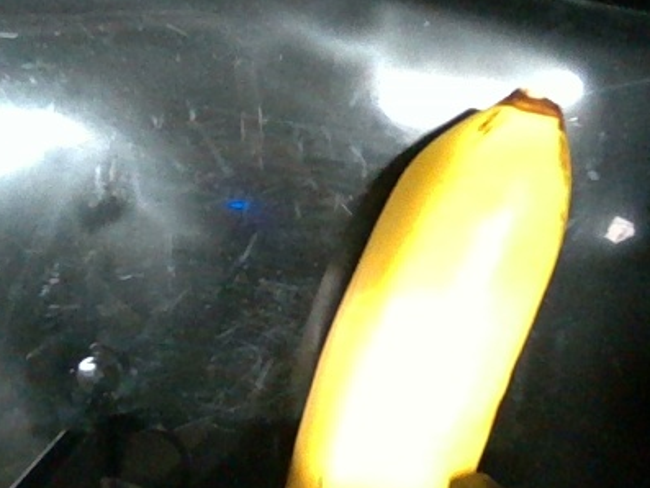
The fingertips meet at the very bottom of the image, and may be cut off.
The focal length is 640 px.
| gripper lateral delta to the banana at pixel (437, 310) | right 3 cm |
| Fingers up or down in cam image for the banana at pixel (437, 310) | up |
